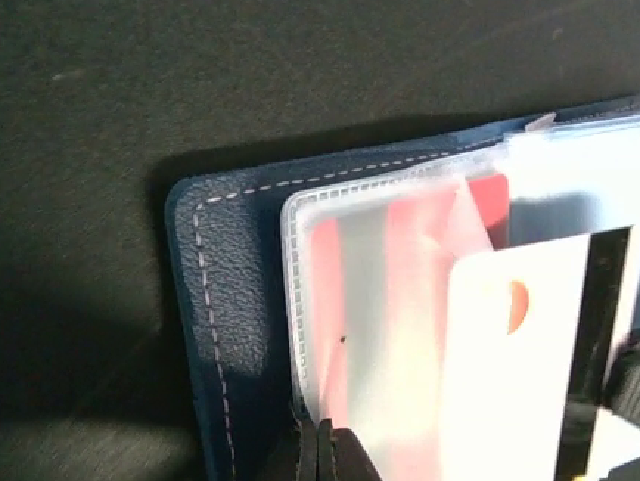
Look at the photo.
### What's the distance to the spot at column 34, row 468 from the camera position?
7.5 centimeters

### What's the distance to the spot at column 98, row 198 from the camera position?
7.7 centimeters

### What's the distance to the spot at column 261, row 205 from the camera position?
8.7 centimeters

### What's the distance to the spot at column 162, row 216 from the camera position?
8.3 centimeters

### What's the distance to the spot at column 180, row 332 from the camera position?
8.7 centimeters

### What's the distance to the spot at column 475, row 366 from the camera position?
11.4 centimeters

